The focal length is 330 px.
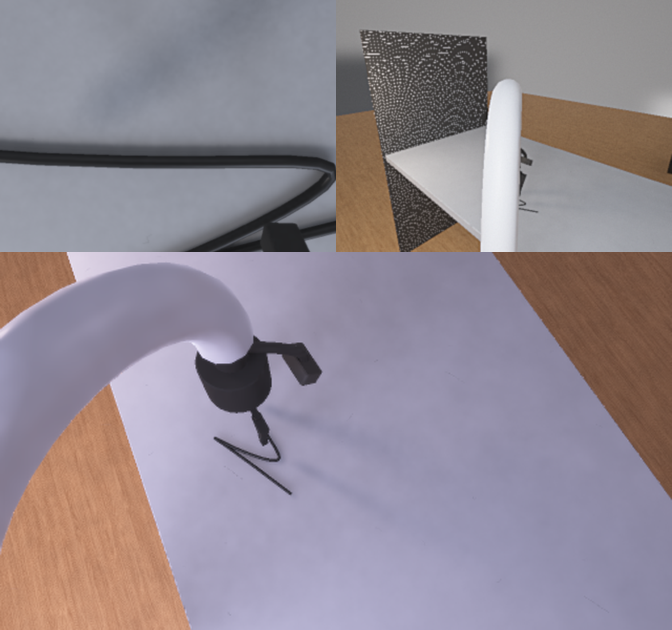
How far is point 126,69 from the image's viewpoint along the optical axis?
0.107 metres

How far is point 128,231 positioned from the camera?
14.4 centimetres

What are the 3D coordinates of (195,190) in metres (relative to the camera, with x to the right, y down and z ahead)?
(0.011, 0.025, 0.133)

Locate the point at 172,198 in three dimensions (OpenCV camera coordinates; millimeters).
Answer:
(2, 29, 135)

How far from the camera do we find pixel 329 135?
0.120 meters

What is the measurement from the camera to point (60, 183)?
0.131 meters

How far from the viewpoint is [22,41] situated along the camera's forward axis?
0.103 m

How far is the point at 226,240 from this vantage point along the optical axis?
141 millimetres

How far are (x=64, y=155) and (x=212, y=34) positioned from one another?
0.067 metres

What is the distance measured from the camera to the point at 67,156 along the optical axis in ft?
0.395

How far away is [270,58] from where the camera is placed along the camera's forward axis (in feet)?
0.347

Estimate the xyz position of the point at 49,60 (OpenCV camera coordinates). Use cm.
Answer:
(-3.8, -2.1, 10.6)

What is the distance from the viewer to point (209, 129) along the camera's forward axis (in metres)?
0.119

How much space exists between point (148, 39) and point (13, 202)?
0.088 metres
